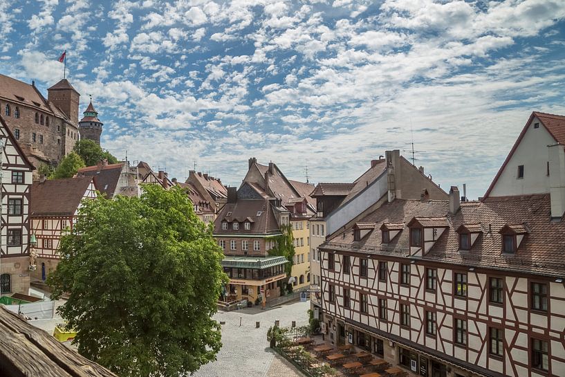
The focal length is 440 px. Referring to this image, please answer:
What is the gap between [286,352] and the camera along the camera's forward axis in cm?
2930

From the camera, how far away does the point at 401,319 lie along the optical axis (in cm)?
2516

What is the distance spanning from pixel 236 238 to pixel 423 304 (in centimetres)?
2990

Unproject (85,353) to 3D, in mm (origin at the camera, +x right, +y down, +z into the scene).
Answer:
(-8580, 7195, 19219)

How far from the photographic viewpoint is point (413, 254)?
24.2 m

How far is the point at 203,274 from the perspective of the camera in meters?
21.7

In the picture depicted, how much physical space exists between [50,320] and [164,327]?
685 inches

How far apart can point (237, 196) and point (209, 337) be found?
3379cm

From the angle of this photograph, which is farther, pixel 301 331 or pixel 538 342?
pixel 301 331

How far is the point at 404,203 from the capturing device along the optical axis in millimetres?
32438

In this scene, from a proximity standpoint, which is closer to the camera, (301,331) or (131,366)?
(131,366)

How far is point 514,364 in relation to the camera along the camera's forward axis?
1839 centimetres

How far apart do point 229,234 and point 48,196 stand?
20.5 metres

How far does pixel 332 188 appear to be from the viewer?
123ft

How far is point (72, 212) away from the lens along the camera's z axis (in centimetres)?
4506

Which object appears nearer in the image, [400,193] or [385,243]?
[385,243]

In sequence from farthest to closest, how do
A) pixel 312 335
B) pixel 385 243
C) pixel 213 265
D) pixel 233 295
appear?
pixel 233 295 → pixel 312 335 → pixel 385 243 → pixel 213 265

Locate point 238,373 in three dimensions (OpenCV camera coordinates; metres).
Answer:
(-2.56, 10.87, 25.98)

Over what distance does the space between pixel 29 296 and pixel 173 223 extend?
2220 centimetres

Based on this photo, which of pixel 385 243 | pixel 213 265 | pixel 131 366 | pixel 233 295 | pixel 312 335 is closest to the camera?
pixel 131 366

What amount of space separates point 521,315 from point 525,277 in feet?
5.23

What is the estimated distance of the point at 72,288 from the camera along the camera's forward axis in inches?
747

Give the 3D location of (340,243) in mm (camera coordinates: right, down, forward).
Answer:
(4126, 3881, 31359)
